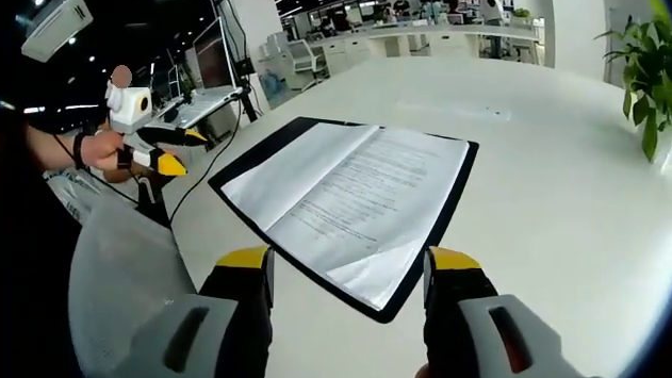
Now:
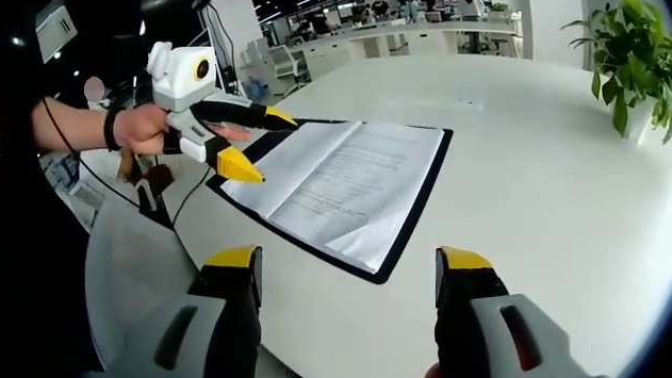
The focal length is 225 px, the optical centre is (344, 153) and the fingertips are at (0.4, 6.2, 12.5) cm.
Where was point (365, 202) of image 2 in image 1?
[376, 225]
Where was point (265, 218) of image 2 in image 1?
[264, 231]
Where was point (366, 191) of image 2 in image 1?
[379, 210]
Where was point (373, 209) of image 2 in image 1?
[384, 234]
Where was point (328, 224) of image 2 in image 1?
[332, 247]
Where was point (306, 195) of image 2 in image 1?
[310, 209]
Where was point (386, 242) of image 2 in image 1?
[396, 276]
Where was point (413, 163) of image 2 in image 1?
[434, 180]
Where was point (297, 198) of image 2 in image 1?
[300, 212]
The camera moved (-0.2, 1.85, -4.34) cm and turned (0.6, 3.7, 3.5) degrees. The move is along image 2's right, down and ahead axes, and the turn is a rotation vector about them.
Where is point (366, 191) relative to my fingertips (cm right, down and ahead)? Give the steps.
Same point in image 1: (379, 210)
Lens distortion: too large to triangulate
Depth ≈ 31.7 cm
Right of the camera = (x - centre x) × depth / focal length = (366 - 344) × 31.7 / 225 = 3.1 cm
Down from the camera = (y - centre y) × depth / focal length = (191 - 153) × 31.7 / 225 = 5.4 cm
Offset = (right, down, depth) - fingertips = (3.1, 5.4, 31.7) - (0.4, 6.2, 12.5) = (2.7, -0.8, 19.2) cm
Between the fingers? no
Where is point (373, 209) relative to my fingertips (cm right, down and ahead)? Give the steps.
Same point in image 1: (384, 234)
Lens distortion: too large to triangulate
Depth ≈ 28.4 cm
Right of the camera = (x - centre x) × depth / focal length = (373 - 344) × 28.4 / 225 = 3.7 cm
Down from the camera = (y - centre y) × depth / focal length = (209 - 153) × 28.4 / 225 = 7.1 cm
Offset = (right, down, depth) - fingertips = (3.7, 7.1, 28.4) - (0.4, 6.2, 12.5) = (3.3, 0.9, 15.9) cm
Between the fingers? no
